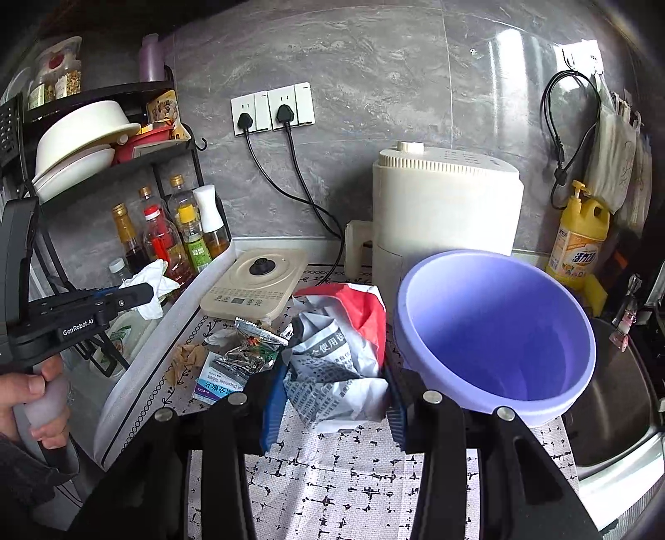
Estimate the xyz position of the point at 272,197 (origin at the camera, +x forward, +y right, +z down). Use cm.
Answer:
(53.0, -13.1, -19.1)

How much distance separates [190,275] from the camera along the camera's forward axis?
49.3cm

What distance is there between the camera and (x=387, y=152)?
0.975ft

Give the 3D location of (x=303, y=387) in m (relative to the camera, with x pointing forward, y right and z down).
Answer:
(0.096, -0.011, 0.041)

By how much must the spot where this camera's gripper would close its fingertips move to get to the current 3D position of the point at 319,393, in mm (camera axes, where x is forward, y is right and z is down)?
(-35, -6, 6)

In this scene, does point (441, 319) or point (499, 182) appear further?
point (441, 319)

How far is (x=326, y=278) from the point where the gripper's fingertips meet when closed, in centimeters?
39.4

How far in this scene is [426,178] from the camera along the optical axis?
23.9 cm

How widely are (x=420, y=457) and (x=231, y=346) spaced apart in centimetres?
29.6

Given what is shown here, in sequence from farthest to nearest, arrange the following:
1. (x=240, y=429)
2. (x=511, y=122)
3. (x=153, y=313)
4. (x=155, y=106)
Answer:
(x=155, y=106) > (x=511, y=122) > (x=153, y=313) > (x=240, y=429)

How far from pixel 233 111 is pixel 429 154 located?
406mm

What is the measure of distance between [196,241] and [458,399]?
54.6 cm

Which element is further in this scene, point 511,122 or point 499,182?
point 511,122

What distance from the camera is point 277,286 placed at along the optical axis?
0.46 meters

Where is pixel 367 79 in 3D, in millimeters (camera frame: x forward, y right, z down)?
(348, 63, -370)

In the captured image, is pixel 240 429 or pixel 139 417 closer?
pixel 240 429

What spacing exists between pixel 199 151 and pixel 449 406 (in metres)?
0.65

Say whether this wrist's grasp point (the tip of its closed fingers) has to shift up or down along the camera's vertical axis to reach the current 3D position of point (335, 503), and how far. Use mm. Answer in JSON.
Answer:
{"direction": "down", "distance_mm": 188}

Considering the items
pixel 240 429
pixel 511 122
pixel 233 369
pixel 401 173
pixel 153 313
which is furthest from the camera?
pixel 511 122

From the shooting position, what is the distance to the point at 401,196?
0.27 m

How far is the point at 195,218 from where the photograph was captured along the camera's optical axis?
482 millimetres

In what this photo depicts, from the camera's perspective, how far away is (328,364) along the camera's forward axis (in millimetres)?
100

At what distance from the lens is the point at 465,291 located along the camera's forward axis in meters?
0.27

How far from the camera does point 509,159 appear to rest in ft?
1.20

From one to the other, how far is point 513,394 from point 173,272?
1.988 feet

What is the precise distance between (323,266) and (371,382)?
0.47 metres

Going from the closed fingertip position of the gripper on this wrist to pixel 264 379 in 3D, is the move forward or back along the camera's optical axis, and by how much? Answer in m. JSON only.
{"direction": "back", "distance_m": 0.038}
